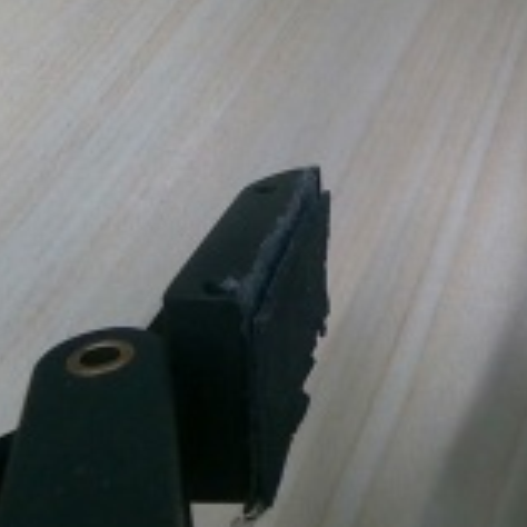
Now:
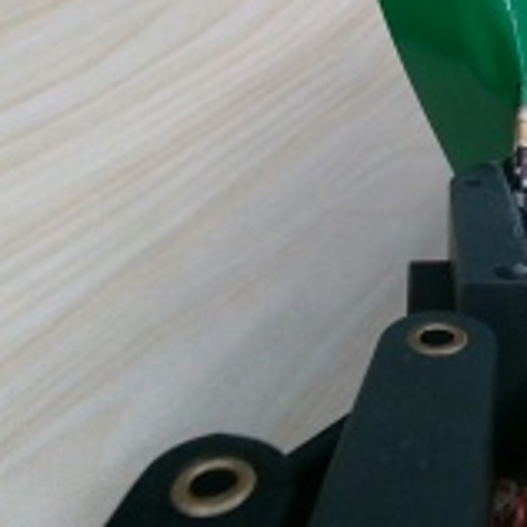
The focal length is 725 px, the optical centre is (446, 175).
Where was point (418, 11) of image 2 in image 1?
out of view
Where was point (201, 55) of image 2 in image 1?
out of view
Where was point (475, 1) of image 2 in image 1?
out of view
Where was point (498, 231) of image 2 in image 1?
on the gripper
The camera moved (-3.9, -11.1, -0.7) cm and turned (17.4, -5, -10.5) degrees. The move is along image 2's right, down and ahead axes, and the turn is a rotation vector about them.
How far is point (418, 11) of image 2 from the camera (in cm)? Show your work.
Same point in image 1: out of view, so can't triangulate
Estimated depth ≈ 12.9 cm
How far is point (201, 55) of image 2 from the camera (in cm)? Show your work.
Same point in image 1: out of view, so can't triangulate
Estimated depth ≈ 27.8 cm
